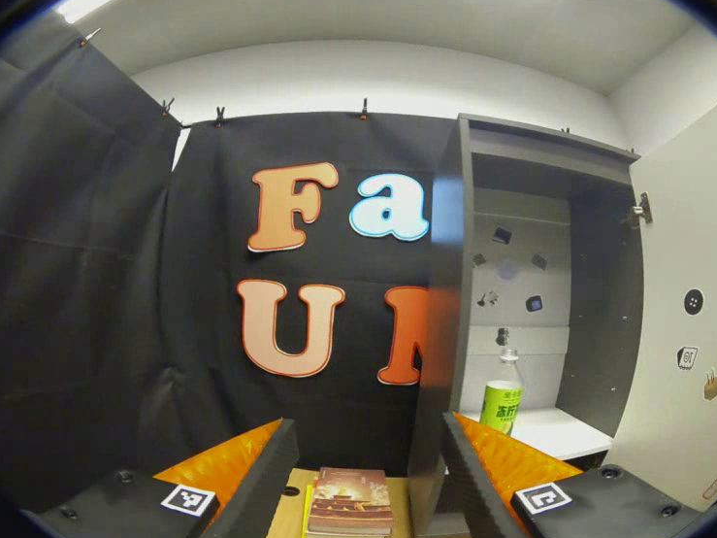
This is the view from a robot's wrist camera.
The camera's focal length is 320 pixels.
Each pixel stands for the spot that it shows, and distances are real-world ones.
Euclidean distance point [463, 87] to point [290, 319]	1528 mm
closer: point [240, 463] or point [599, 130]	point [240, 463]
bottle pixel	[501, 399]
